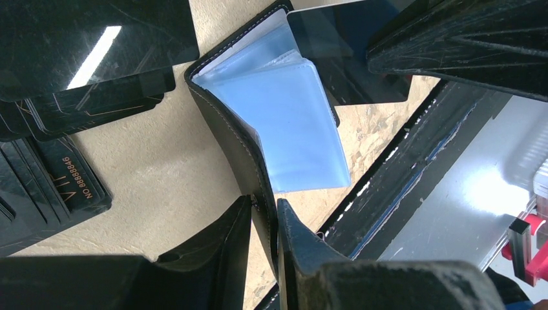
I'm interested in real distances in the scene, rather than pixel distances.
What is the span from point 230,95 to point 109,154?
72mm

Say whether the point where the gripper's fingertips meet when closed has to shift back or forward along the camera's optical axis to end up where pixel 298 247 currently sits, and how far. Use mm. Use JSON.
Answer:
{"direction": "back", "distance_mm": 67}

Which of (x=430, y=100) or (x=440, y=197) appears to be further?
(x=440, y=197)

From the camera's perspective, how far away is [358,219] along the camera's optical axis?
28.9 cm

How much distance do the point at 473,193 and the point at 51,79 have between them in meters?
0.51

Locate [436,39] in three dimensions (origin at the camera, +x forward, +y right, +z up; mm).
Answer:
(105, 60, 45)

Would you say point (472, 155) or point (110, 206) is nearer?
point (110, 206)

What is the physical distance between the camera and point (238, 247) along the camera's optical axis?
9.1 centimetres

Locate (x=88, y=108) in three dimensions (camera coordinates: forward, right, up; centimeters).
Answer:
(12.3, -8.5, 2.2)

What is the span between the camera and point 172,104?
0.15 meters

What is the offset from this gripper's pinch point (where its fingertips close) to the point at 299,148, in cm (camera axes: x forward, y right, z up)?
(1.2, 2.0, 2.9)

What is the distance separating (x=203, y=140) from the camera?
0.17 metres

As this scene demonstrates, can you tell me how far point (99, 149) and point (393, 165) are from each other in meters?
0.26

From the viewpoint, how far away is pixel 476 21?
9.4 cm

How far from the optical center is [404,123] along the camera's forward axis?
282 mm

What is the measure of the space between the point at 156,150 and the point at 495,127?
1.388ft

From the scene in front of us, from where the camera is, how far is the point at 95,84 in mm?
121

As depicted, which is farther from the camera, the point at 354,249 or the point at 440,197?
the point at 440,197

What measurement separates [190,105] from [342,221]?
0.619 ft

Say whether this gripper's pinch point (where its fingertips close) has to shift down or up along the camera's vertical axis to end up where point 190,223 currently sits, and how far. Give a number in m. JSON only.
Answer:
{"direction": "down", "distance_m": 0.021}

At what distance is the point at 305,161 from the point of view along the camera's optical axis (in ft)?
0.54

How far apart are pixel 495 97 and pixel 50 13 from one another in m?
0.43

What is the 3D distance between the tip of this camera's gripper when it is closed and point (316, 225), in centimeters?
13.1

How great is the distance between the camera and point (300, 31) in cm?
14.4

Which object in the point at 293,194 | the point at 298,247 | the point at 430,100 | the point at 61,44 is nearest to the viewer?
the point at 298,247

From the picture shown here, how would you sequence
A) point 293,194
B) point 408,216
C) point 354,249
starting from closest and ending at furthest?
point 293,194
point 354,249
point 408,216

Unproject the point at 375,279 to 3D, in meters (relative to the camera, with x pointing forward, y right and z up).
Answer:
(0.032, 0.011, -0.014)
